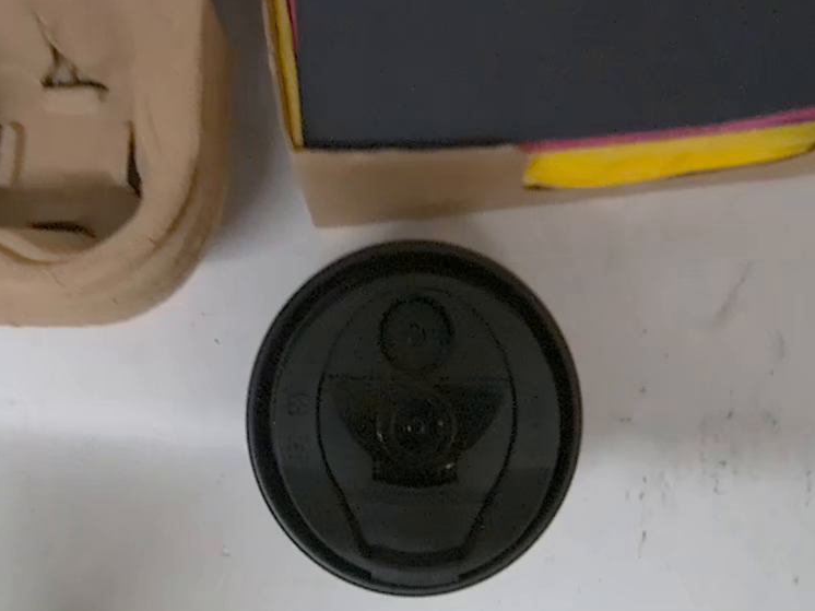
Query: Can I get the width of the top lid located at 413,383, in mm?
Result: 85
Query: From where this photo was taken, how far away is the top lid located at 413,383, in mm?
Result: 190
